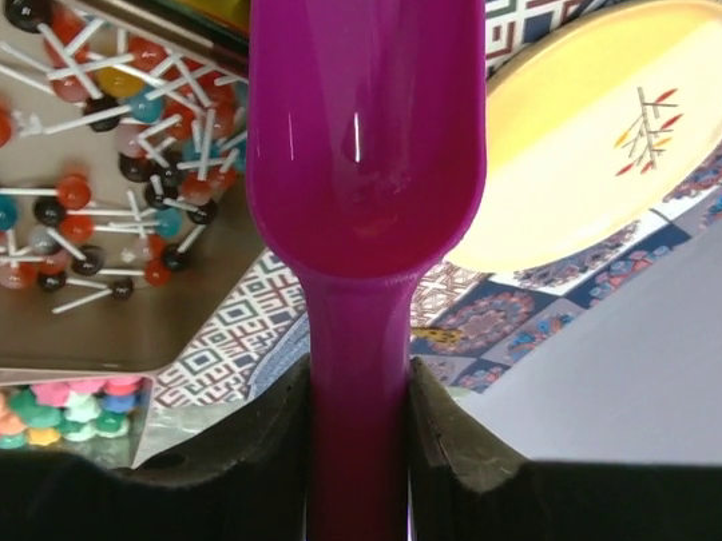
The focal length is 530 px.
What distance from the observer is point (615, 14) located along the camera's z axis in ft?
0.82

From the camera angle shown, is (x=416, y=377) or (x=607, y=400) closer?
(x=416, y=377)

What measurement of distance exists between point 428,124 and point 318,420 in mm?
64

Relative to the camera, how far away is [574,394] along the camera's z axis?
0.56m

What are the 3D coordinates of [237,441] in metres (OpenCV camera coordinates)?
(-0.017, 0.023, 0.072)

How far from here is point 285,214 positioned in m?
0.10

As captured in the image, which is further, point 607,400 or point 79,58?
point 607,400

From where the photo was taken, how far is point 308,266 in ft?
0.34

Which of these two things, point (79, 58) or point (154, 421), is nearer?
point (79, 58)

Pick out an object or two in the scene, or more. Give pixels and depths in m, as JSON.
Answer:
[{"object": "yellow plate", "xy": [606, 131], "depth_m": 0.325}, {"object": "purple scoop", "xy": [364, 158], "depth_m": 0.104}]

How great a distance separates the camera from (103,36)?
0.18 m

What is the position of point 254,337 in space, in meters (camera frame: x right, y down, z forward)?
(-0.085, 0.054, 0.423)

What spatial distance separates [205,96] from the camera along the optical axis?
210mm

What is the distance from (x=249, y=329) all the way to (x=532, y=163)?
240mm

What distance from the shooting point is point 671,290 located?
476mm

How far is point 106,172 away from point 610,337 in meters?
0.48

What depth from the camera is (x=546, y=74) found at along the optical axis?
269mm

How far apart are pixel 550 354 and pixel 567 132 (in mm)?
336
